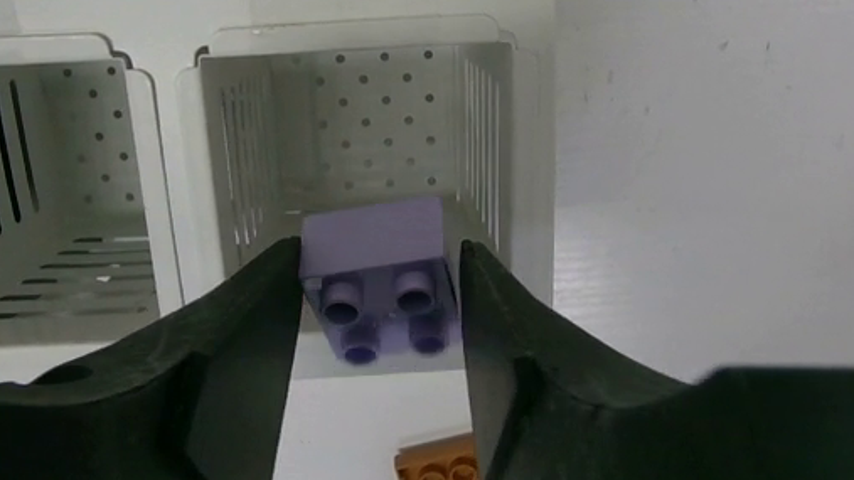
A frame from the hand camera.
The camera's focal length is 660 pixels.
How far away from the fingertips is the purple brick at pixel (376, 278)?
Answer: Around 0.9 cm.
